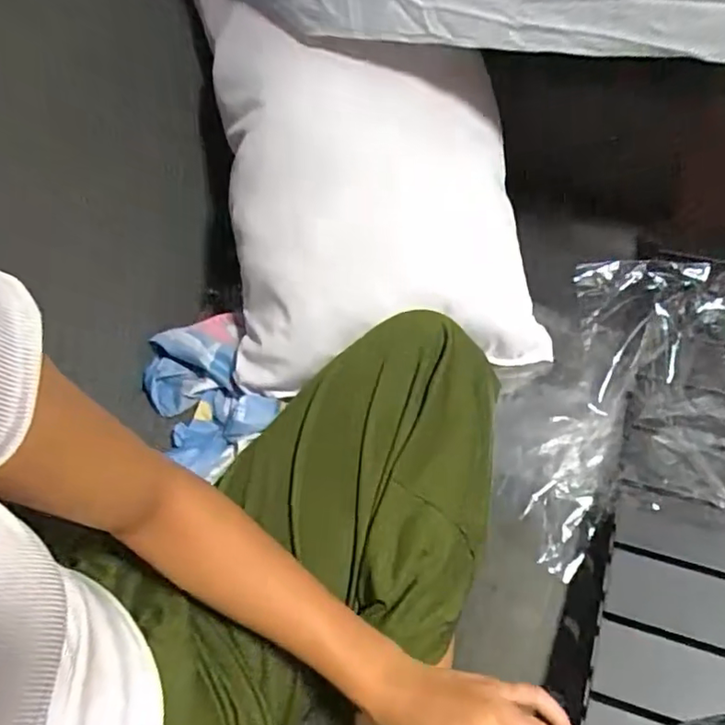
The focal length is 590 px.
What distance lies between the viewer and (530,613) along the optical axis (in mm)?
483

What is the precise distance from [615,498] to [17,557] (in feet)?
1.462

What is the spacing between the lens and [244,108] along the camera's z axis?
0.577m

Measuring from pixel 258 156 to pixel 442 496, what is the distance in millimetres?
353

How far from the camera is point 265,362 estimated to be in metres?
0.595

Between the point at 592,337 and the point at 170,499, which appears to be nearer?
the point at 170,499

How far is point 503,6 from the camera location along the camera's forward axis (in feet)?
1.649

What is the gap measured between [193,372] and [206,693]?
1.105 feet

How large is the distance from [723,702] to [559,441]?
9.56 inches

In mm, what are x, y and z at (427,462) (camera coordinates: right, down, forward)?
(52, 79, 465)

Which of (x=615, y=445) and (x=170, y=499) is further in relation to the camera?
(x=615, y=445)

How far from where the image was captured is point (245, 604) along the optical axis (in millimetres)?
403

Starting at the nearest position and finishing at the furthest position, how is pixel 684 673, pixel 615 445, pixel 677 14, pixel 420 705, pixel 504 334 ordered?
1. pixel 420 705
2. pixel 684 673
3. pixel 677 14
4. pixel 615 445
5. pixel 504 334

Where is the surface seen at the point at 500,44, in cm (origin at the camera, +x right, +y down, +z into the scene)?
(12.0, -27.4, 51.0)

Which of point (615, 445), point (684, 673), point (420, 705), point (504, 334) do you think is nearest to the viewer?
point (420, 705)

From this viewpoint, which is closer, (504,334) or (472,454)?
(472,454)

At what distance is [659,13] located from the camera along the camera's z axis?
46.5 centimetres

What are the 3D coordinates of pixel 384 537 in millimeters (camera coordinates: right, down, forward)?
(17, 135, 453)

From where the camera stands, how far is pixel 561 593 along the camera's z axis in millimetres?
493

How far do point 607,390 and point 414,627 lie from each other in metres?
0.291

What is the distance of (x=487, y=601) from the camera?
486 millimetres

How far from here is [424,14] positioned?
51.2cm

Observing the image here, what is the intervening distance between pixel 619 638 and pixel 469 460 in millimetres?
176
